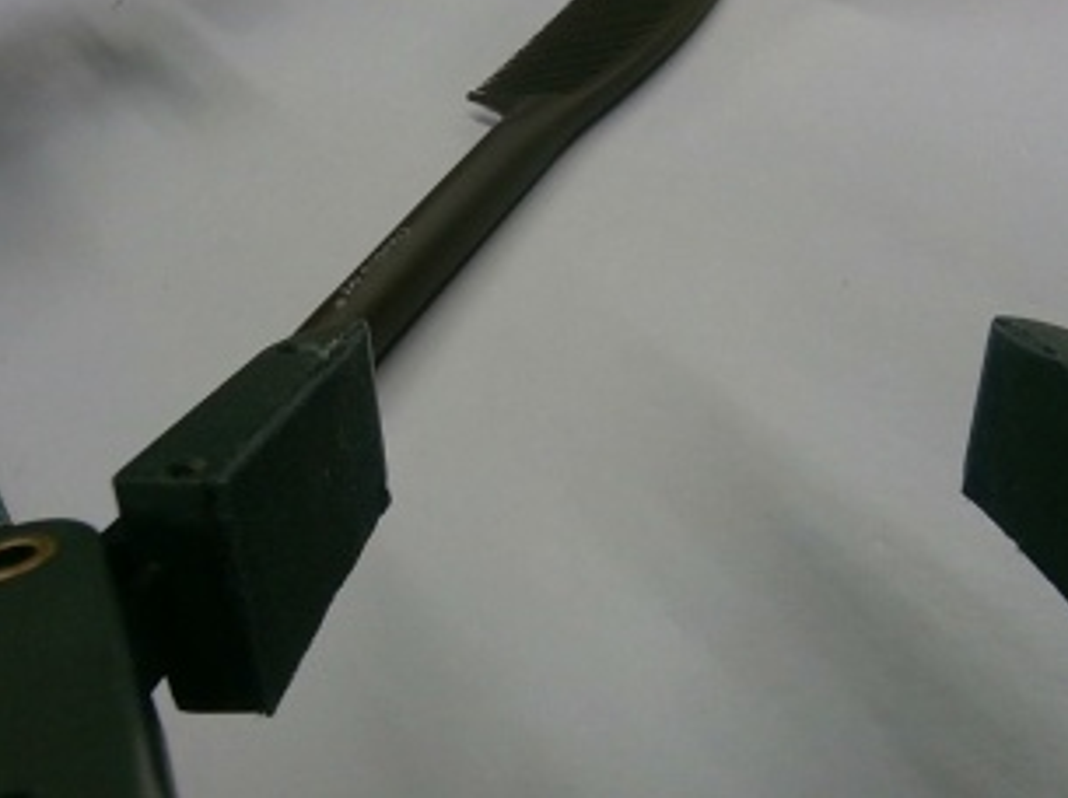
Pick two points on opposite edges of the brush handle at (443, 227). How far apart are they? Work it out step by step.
True size: about 2.0 cm
Opposite edges: (419, 204), (471, 255)
Size in pixels = sqrt((471 - 419)^2 + (255 - 204)^2) = 73 px
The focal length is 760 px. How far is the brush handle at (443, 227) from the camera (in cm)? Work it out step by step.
Distance from the camera = focal length * true size / size in pixels = 760 * 2.0 / 73 = 20.8 cm
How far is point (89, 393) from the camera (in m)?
0.225
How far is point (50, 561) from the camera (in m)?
0.064
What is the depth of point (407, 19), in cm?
29.4
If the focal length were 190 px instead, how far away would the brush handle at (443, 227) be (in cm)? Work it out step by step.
Distance from the camera = focal length * true size / size in pixels = 190 * 2.0 / 73 = 5.2 cm
